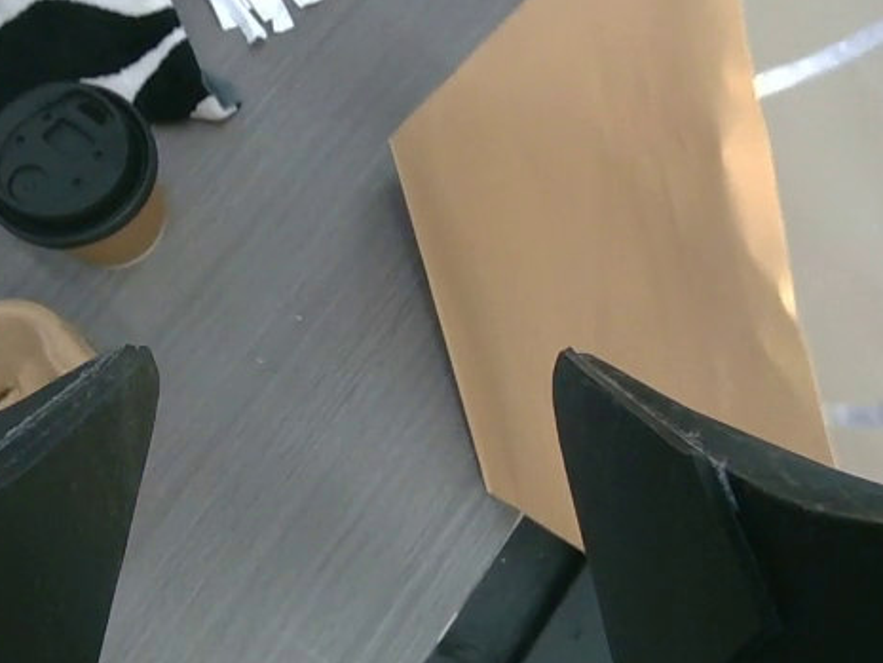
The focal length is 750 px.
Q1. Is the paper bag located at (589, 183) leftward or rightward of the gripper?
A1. Right.

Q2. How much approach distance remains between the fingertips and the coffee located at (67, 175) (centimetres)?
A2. Around 18.7 cm.

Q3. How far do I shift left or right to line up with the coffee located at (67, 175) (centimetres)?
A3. Left 14.2 cm.

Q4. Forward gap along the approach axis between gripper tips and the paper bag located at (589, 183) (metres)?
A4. Around 0.106 m.

